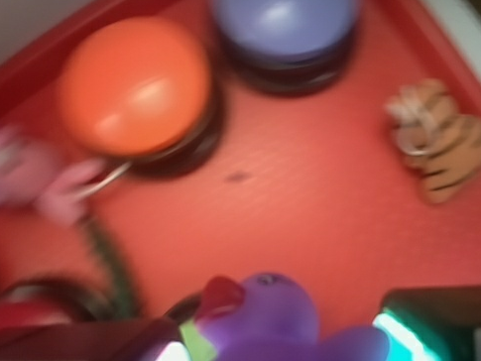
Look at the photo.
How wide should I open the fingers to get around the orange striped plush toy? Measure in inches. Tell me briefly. Around 1.5 inches, I'd say.
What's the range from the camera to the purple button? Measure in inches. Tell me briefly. Depth: 6.0 inches.
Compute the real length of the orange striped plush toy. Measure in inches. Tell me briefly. close to 2.2 inches
